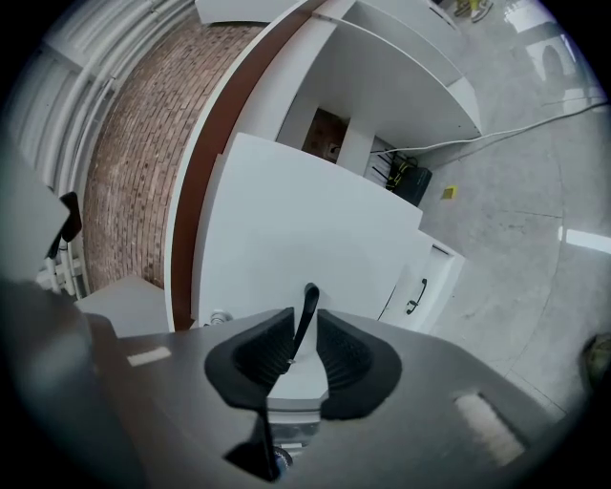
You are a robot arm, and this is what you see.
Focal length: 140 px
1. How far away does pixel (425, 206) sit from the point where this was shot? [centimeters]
55.0 centimeters, roughly.
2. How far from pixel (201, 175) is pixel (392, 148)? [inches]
Somewhere around 36.5 inches.
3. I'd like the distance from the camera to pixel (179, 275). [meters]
Roughly 0.179 meters from the viewpoint.
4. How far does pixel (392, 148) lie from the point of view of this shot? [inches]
Approximately 26.5 inches.
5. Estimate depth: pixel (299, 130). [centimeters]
Looks like 59.1 centimeters.
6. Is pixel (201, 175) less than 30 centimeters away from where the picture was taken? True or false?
True.
